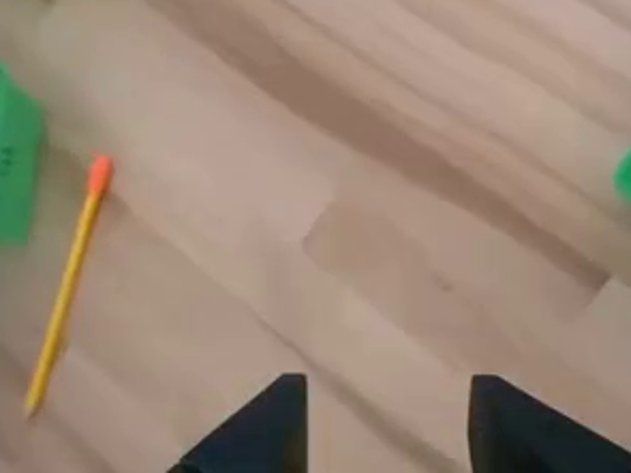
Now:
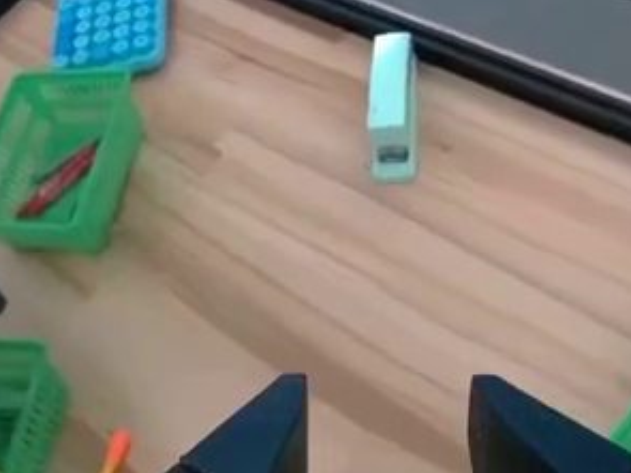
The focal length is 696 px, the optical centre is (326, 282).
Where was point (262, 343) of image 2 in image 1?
[248, 58]
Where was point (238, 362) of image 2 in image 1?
[223, 81]
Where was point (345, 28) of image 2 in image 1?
out of view
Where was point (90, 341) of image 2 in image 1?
[60, 58]
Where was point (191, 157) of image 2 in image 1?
out of view
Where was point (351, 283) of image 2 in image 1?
out of view
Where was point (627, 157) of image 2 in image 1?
out of view
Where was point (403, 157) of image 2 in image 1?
out of view
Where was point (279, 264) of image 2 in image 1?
out of view
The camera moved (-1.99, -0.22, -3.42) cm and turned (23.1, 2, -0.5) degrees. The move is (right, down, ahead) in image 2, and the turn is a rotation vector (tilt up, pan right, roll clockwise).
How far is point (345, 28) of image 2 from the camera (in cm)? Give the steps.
Match in image 1: out of view, so can't triangulate
Depth by eye: about 60.7 cm
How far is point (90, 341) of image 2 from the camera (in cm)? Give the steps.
Match in image 1: (60, 58)
Lens distortion: small
Without the rotation = (60, 58) rotated by (-23.1, -2, 0.5) degrees = (45, 343)
Parallax in x = 45 - 90 = -45 px
Pixels from centre = 45 - 326 = -281 px
Depth = (focal length * move right - pixels from centre * move ahead) / parallax = (696 * (-1.99) - (-281) * (-3.42)) / (-45) = (-1385.04 - 961.02) / (-45) = -2346.06 / (-45) = 52.1 cm
